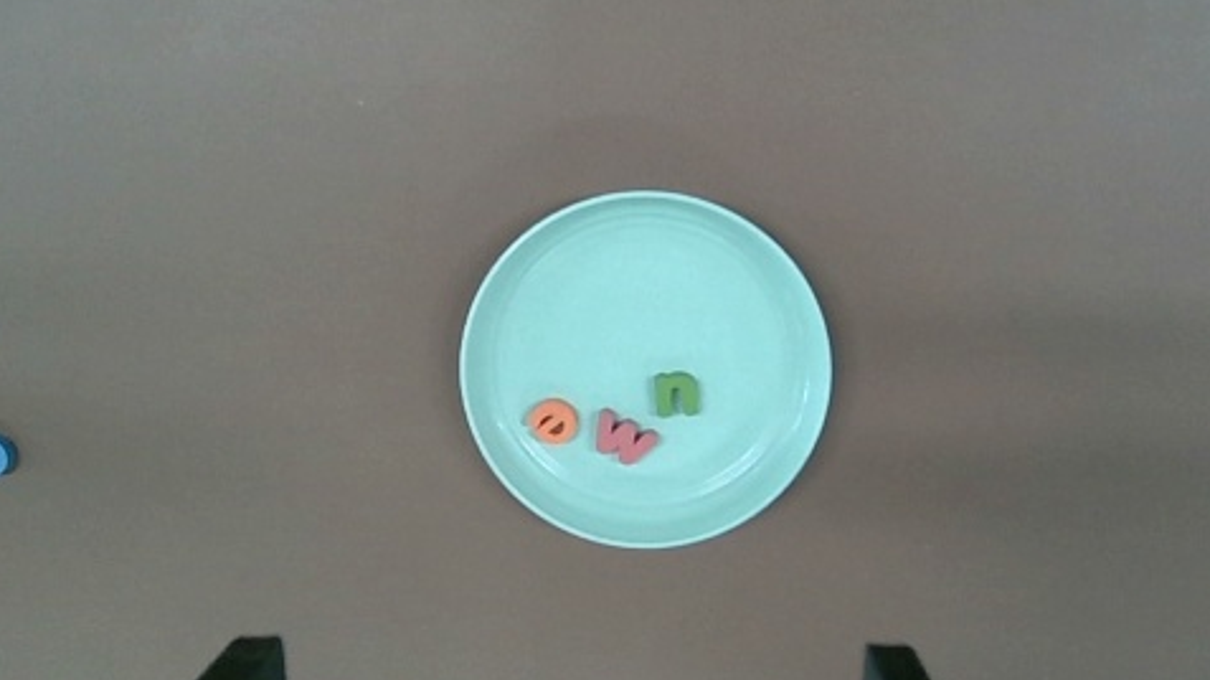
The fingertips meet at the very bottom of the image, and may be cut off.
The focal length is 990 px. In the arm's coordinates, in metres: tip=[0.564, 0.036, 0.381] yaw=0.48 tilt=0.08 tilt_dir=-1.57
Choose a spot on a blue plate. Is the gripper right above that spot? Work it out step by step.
Blue plate: at (627, 290)
Where the gripper would land: (646, 290)
Gap right in the image ≈ -0.010 m
Gap up in the image ≈ 0.000 m
Image right, in the arm's axes = (cos(yaw), sin(yaw)) = (cos(0.48), sin(0.48)) = (0.887, 0.462)
Image up, in the arm's axes = (-sin(yaw), cos(yaw)) = (-0.462, 0.887)
Move = gap right × image right + gap up × image up = -0.010 × (0.887, 0.462) + 0.000 × (-0.462, 0.887) = (-0.009, -0.005) m
New position = tip + move = (0.564, 0.036) + (-0.009, -0.005) = (0.555, 0.031) m
Length of the move = √((-0.009)² + (-0.005)²) = 0.010 m
Lined up (within 0.02 m)? 0.010 < 0.02, so yes
